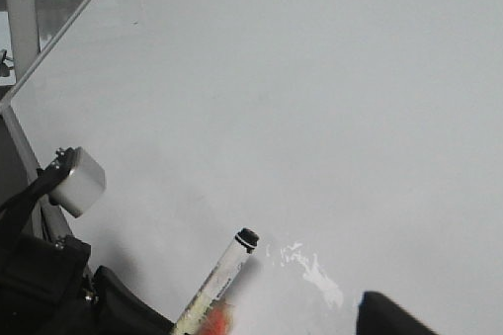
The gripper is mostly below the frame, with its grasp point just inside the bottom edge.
Query: Give the lateral move that would center the gripper on the marker. I need it in cm.
Result: Right by 1.2 centimeters
Query: How far must the jaws travel forward to reach the level of the marker?
[A] 90.5 centimeters [B] 19.3 centimeters [C] 41.8 centimeters
Result: B
